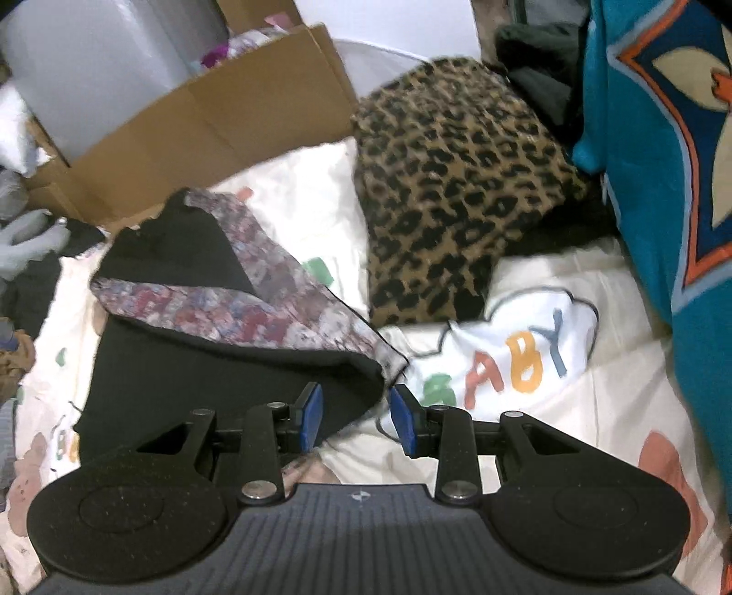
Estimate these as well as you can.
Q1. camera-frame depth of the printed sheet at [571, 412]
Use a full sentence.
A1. The camera sees the printed sheet at [571, 412] at a depth of 18.5 centimetres.

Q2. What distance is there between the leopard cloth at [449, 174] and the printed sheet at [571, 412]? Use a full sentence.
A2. Between the leopard cloth at [449, 174] and the printed sheet at [571, 412], the distance is 21.2 centimetres.

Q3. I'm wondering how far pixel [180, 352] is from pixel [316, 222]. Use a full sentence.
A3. Pixel [316, 222] and pixel [180, 352] are 21.1 centimetres apart.

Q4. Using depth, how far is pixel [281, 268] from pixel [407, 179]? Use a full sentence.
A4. Taking depth into account, pixel [281, 268] and pixel [407, 179] are 15.2 centimetres apart.

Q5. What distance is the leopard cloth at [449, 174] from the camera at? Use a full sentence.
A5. The distance between the camera and the leopard cloth at [449, 174] comes out to 26.8 centimetres.

